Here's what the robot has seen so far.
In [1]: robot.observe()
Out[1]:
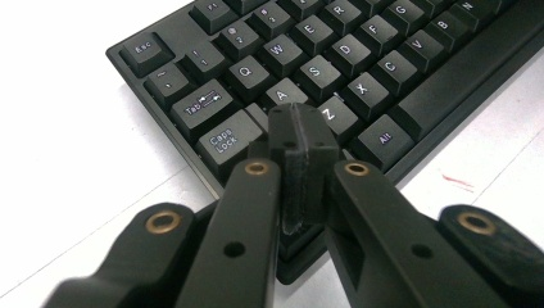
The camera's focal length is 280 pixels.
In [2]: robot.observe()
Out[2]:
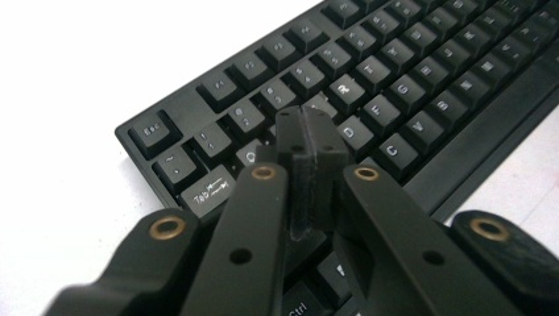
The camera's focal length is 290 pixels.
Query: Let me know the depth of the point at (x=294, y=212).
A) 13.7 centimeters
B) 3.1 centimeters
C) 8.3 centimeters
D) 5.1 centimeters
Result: C
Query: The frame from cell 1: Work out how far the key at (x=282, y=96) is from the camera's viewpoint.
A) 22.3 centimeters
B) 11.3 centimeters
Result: B
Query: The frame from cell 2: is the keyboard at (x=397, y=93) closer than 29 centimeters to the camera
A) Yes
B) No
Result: A
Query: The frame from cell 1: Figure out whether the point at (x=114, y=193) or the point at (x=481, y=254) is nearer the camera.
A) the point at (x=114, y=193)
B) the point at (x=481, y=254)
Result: B
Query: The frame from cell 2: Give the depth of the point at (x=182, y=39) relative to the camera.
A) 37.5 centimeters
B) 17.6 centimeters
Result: B
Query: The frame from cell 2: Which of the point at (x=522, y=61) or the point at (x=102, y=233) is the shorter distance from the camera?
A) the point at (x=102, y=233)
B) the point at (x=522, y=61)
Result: A
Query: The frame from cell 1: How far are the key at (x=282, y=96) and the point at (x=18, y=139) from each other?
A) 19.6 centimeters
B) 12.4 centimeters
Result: B
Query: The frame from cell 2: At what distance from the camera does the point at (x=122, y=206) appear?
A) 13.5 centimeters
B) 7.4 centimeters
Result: A
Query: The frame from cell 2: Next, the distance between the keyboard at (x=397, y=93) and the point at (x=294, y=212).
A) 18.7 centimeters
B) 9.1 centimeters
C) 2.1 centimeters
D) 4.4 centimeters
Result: B
